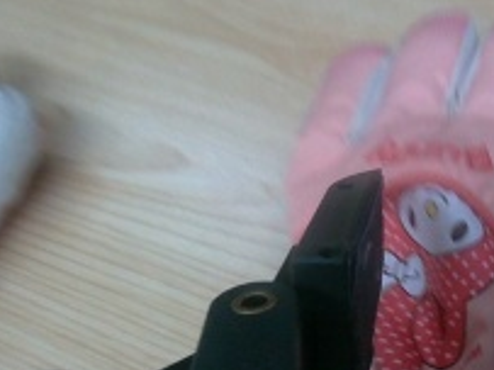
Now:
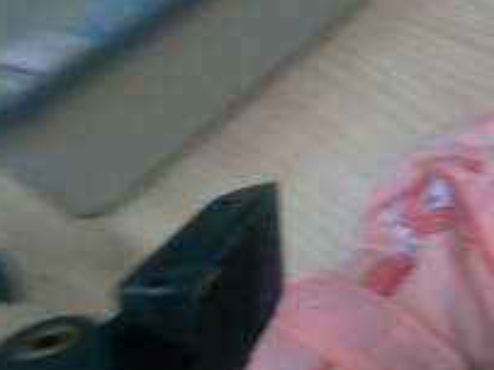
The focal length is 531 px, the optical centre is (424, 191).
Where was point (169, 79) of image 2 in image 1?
out of view
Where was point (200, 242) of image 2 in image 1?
on the gripper
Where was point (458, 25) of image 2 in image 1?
out of view
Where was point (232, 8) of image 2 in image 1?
out of view
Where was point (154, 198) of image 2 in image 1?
out of view
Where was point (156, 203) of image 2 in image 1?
out of view
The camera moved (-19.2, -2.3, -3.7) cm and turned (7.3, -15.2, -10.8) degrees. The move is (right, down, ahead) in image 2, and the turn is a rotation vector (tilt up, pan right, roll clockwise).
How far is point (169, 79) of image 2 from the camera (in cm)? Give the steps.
Match in image 1: out of view, so can't triangulate
Depth: about 27.4 cm
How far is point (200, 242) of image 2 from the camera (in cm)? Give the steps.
Match in image 1: it moves with the camera, so can't triangulate
Depth: about 7.4 cm
